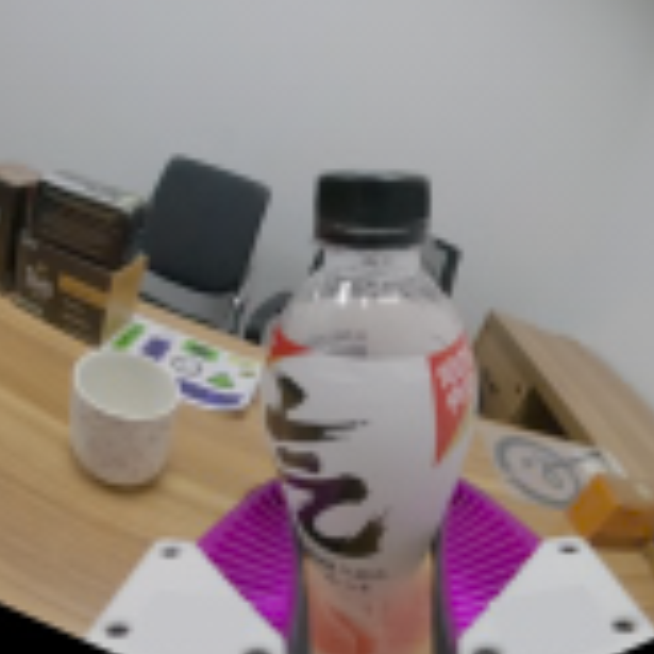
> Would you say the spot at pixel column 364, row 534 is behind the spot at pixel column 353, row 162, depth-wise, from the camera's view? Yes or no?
No
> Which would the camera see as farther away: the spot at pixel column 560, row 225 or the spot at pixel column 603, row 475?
The spot at pixel column 560, row 225
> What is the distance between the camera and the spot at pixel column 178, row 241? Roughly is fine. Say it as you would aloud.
One hundred forty-one centimetres
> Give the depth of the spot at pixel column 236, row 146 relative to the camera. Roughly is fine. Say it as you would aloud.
One hundred fifty-nine centimetres
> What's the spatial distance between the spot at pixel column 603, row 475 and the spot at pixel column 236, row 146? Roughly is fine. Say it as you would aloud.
One hundred fifty-five centimetres
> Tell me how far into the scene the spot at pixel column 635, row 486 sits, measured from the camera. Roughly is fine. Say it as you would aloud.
Forty-eight centimetres
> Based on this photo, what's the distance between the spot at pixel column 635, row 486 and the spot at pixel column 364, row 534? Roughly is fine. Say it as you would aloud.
Fifty-six centimetres
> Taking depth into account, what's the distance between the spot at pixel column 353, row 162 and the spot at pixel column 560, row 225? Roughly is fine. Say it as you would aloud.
Eighty-eight centimetres
